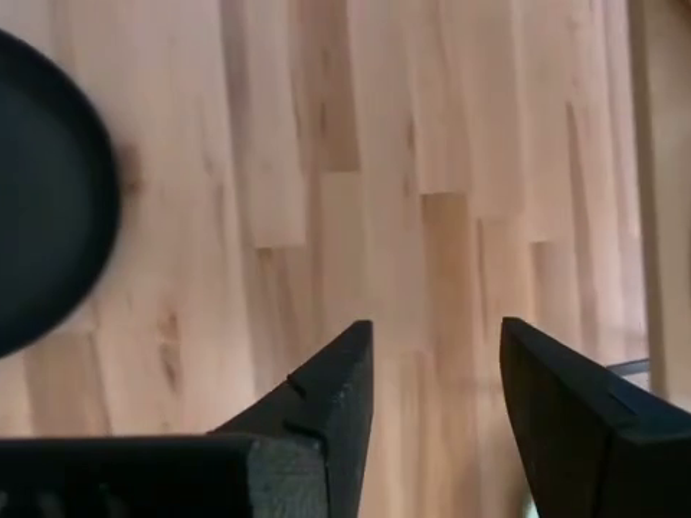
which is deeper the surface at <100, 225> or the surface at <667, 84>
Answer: the surface at <100, 225>
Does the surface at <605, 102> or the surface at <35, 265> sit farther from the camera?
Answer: the surface at <605, 102>
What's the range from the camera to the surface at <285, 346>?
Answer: 33.4 centimetres
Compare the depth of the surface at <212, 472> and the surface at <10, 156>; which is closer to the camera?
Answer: the surface at <212, 472>
